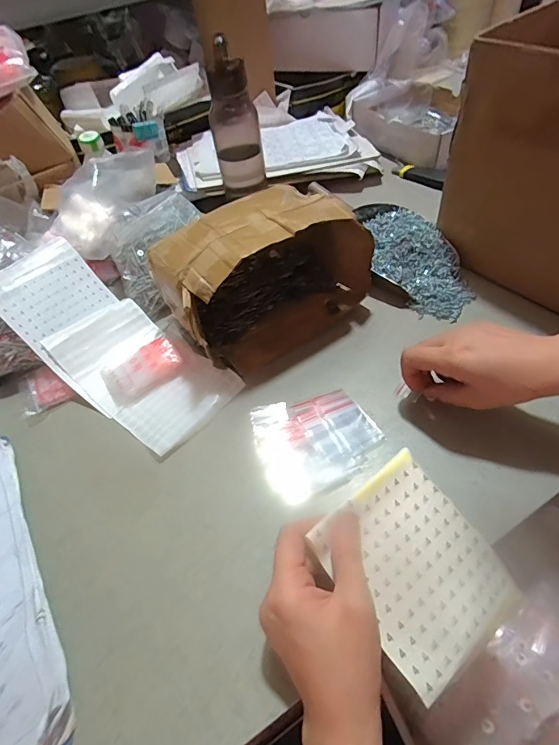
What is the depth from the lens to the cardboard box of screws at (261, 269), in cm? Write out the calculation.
Opposite edges: (179, 325), (360, 224)
Physical span across the view ≈ 24.8 cm
Span in the image = √((360 − 179)² + (325 − 224)²) = 207 px
Focal length ≈ 410 px
Depth = focal length × physical span ÷ span in the image = 410 × 24.8 ÷ 207 = 49.1 cm
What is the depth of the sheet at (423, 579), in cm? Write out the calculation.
Opposite edges: (347, 503), (475, 652)
Physical span across the view ≈ 15.2 cm
Span in the image = √((475 − 347)² + (652 − 503)²) = 196 px
Depth = focal length × physical span ÷ span in the image = 410 × 15.2 ÷ 196 = 31.8 cm
